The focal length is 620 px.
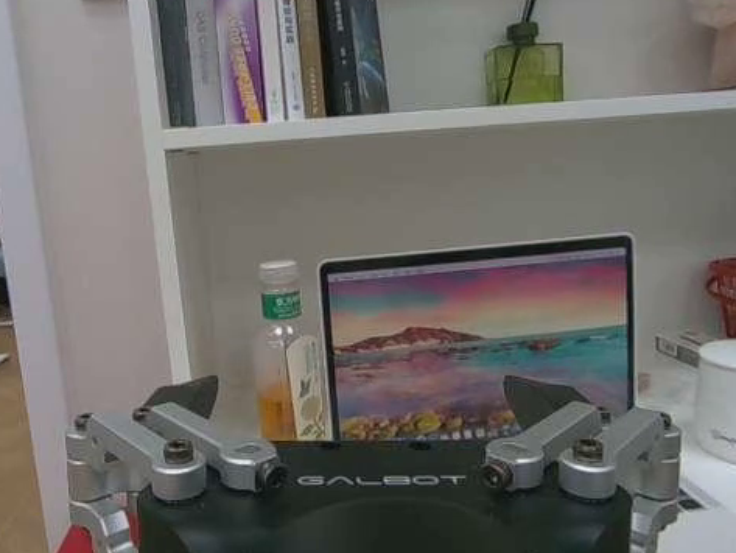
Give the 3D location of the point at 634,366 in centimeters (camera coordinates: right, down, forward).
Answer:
(25.7, 8.7, 61.1)

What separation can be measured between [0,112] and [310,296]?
18.32 inches

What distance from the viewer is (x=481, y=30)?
81.6 centimetres

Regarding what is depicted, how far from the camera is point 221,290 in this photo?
82.7 cm

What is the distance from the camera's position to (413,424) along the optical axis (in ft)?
1.923

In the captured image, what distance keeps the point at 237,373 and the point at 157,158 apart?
380 mm

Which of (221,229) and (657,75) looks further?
(657,75)

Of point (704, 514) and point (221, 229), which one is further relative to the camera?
point (221, 229)

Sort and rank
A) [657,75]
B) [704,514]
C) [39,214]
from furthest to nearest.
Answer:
[657,75]
[39,214]
[704,514]

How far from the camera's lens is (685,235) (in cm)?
92.0

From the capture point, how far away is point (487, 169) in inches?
33.72

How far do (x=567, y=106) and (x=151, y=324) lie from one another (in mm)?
586

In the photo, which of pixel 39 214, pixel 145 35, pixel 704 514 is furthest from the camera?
pixel 39 214

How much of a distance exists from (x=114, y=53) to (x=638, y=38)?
2.330 feet

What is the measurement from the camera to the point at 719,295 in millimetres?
889

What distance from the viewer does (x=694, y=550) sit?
457 mm

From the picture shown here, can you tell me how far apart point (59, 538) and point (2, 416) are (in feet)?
7.959

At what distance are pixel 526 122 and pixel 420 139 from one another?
0.807 ft

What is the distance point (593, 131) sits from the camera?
2.566 ft

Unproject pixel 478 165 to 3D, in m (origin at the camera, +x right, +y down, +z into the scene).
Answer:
(0.153, -0.154, 0.854)

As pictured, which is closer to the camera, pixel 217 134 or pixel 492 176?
pixel 217 134

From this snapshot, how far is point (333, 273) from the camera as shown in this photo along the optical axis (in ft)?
1.812

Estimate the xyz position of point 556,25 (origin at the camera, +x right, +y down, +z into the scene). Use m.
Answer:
(0.257, -0.343, 0.832)
